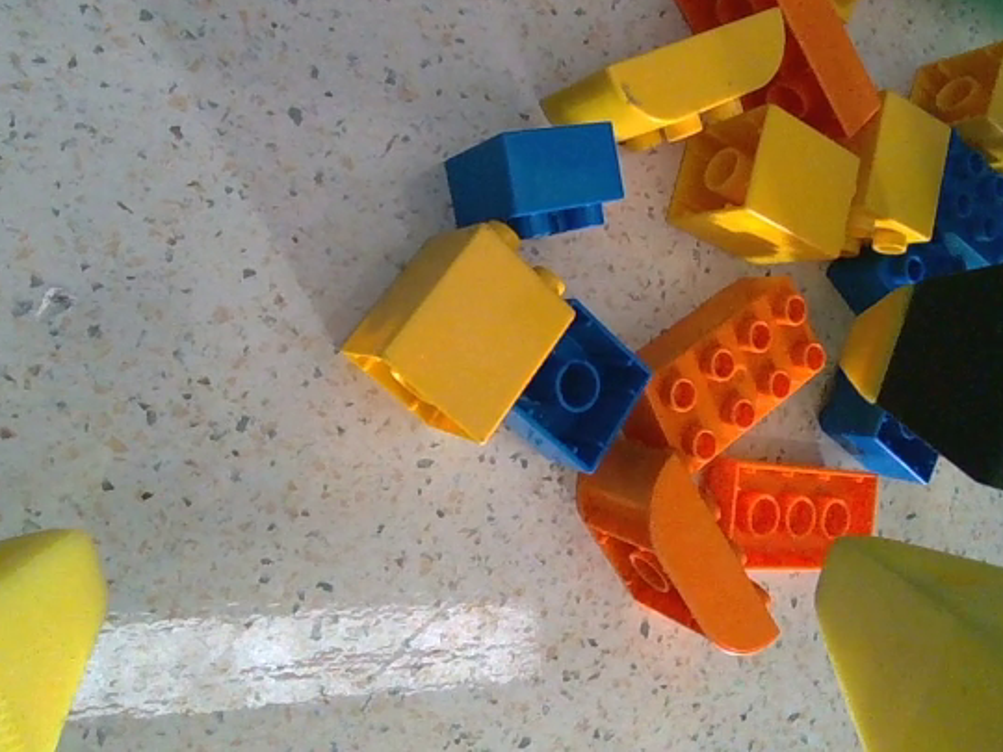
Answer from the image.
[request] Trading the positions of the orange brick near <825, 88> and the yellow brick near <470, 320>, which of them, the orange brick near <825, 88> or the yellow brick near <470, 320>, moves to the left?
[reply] The orange brick.
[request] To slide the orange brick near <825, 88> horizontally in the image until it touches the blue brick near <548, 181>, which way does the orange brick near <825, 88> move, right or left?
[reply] Left.
